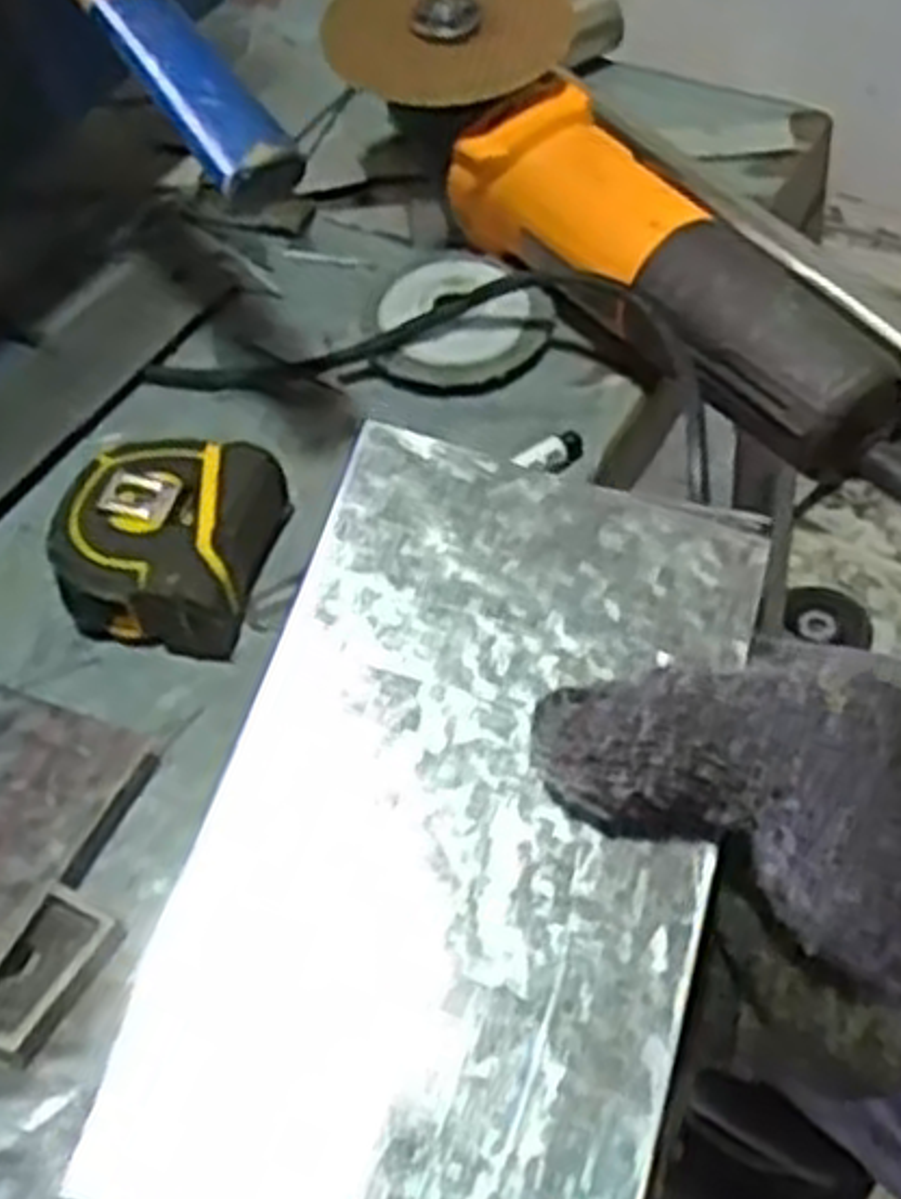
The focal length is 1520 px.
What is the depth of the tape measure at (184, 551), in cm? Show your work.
Edges: (50, 524), (288, 524)
True span ≈ 8.3 cm
Apparent span = 288 − 50 = 238 px
Depth = focal length × true span ÷ apparent span = 1520 × 8.3 ÷ 238 = 53.0 cm
